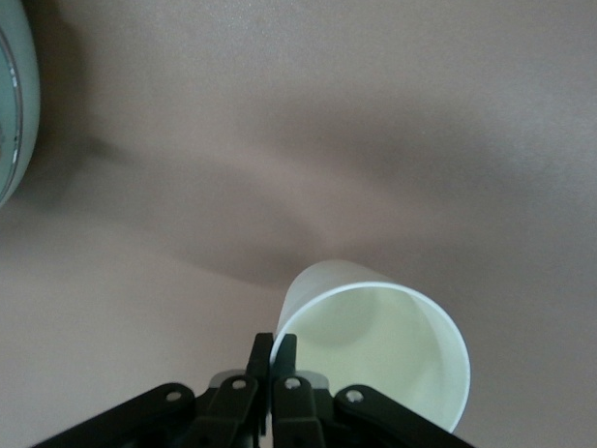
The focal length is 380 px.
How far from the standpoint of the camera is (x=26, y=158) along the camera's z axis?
214 millimetres

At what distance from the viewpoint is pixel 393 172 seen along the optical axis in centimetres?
23.7

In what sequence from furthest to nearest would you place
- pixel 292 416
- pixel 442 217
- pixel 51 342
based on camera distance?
pixel 51 342
pixel 442 217
pixel 292 416

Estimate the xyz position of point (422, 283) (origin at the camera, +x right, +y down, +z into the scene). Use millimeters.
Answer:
(88, 43, 265)

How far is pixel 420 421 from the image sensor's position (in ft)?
0.32

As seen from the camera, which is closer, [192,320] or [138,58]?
[138,58]

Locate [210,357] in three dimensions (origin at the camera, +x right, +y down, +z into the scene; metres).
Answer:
(-0.071, 0.108, 0.302)

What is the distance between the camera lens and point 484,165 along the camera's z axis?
23.2 cm

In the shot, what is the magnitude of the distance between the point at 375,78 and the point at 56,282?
0.27 metres

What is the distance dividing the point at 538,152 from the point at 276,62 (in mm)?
167

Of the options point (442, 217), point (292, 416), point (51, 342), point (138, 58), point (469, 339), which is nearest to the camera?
point (292, 416)

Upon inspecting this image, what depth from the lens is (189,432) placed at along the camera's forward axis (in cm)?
8.9

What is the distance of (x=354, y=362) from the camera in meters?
0.21

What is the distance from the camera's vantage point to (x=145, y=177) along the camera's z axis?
0.816 ft

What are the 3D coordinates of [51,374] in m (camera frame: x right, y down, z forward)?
(-0.213, 0.130, 0.320)

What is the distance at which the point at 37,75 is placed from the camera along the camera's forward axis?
0.20 meters

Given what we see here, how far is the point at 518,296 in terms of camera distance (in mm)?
264

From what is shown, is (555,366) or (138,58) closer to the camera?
(138,58)

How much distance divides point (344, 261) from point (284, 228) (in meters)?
0.05

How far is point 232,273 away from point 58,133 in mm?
146

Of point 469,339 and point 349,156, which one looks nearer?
point 349,156

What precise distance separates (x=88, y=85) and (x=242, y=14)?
10.5cm
